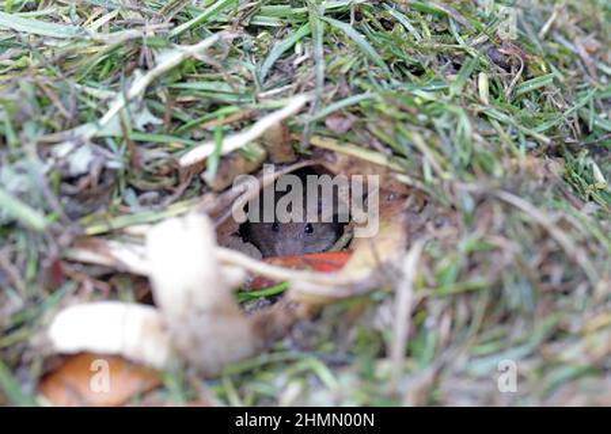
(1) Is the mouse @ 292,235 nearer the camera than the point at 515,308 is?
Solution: No
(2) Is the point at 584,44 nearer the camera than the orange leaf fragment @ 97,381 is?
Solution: No
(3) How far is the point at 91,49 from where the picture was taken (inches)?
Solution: 14.4
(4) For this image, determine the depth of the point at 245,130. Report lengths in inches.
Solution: 13.5
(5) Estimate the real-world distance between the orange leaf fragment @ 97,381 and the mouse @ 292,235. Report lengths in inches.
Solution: 4.3
